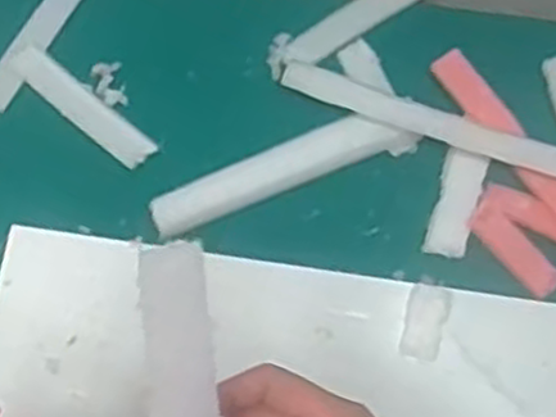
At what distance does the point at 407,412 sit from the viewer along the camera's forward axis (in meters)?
0.720

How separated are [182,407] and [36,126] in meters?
0.472

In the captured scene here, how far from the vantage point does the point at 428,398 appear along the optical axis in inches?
28.50

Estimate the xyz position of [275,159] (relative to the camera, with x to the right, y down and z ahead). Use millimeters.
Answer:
(-2, -41, 788)

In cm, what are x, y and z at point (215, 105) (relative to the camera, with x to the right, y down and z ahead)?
(-5.4, -8.8, 80.9)

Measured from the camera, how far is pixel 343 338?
73.3 centimetres

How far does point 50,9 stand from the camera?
2.798 feet

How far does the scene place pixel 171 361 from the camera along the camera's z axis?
386 millimetres

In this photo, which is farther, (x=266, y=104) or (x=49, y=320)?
(x=266, y=104)

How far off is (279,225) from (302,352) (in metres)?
0.118

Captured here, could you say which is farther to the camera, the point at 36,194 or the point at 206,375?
the point at 36,194

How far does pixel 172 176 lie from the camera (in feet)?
2.577

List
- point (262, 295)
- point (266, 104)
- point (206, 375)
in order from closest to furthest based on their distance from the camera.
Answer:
1. point (206, 375)
2. point (262, 295)
3. point (266, 104)

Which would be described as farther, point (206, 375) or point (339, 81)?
point (339, 81)

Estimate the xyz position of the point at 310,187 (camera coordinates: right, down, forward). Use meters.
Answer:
(0.027, -0.017, 0.797)

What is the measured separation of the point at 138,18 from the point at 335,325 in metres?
0.338

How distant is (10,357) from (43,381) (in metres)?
0.034

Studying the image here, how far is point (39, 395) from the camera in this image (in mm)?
708

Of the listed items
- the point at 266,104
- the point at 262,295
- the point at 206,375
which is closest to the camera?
the point at 206,375

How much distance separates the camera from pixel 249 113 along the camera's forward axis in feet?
2.640

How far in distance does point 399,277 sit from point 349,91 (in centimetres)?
16.2

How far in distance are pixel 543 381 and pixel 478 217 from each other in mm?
146

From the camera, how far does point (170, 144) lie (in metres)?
0.799
